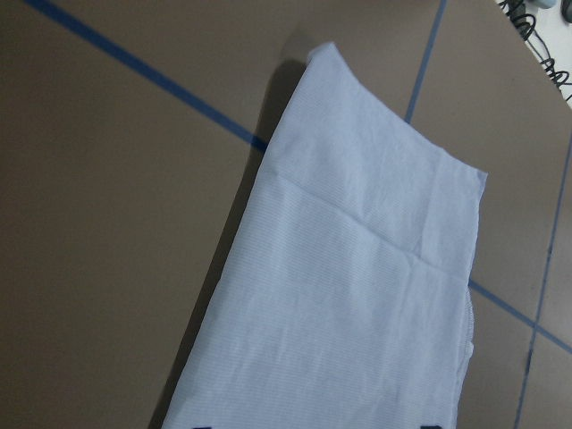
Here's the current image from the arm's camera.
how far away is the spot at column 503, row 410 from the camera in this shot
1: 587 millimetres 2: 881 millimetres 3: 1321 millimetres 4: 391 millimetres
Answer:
1
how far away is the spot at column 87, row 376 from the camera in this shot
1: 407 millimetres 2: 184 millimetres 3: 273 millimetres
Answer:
3
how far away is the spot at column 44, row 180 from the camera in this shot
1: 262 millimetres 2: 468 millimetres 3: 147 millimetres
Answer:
1
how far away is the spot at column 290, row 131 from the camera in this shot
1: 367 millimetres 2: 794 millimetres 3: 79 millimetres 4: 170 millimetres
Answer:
1
